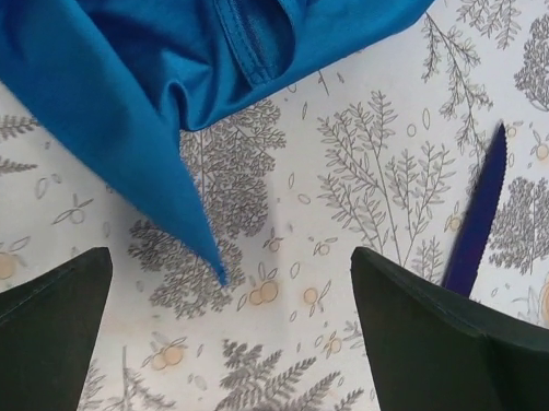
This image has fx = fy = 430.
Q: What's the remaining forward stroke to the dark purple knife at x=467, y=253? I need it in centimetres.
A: around 5.8 centimetres
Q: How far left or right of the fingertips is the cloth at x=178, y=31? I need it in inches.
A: 1.0 inches to the left
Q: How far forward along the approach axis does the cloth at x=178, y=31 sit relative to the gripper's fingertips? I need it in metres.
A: around 0.112 metres
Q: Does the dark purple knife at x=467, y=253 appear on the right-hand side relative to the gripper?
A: yep
